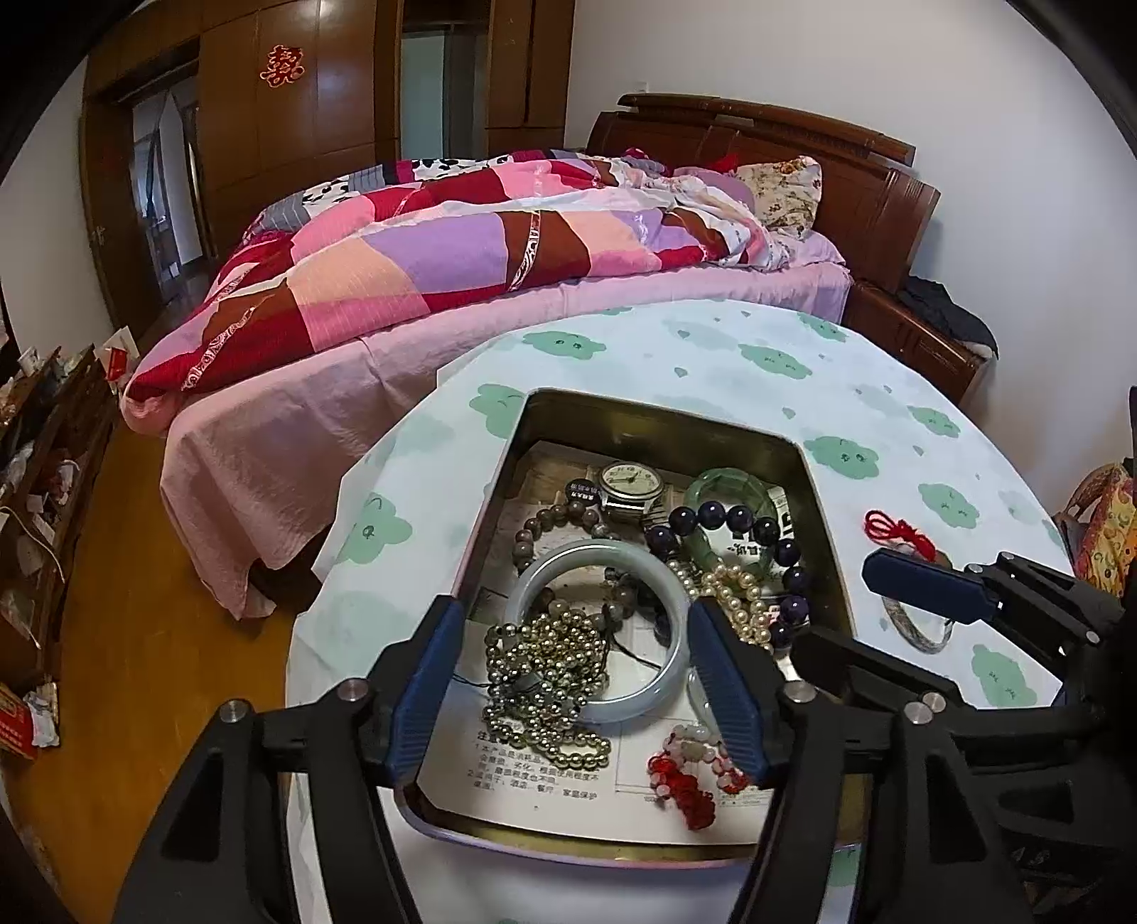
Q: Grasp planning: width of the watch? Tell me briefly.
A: 3.2 cm
